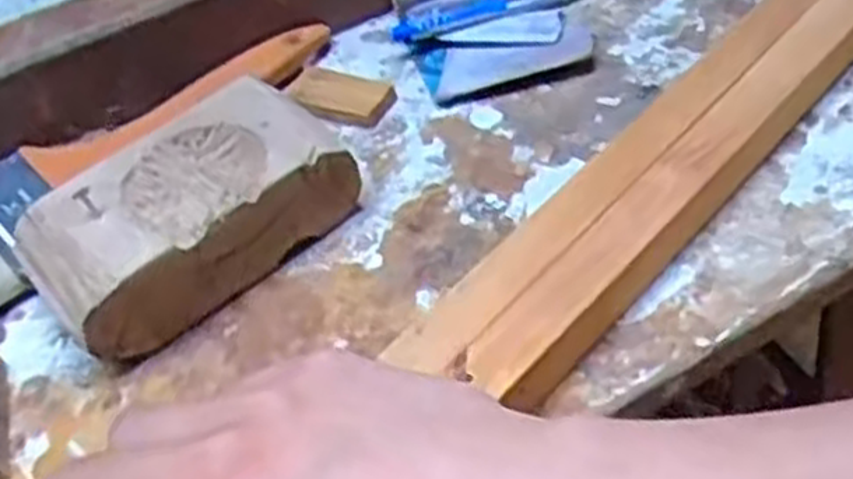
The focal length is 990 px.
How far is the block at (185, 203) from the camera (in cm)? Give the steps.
Edge pixels: (50, 307), (321, 119)
True span ≈ 11.5 cm
Span in the image = √((321 − 50)² + (307 − 119)²) = 330 px
Distance from the camera = focal length × true span / span in the image = 990 × 11.5 / 330 = 34.5 cm
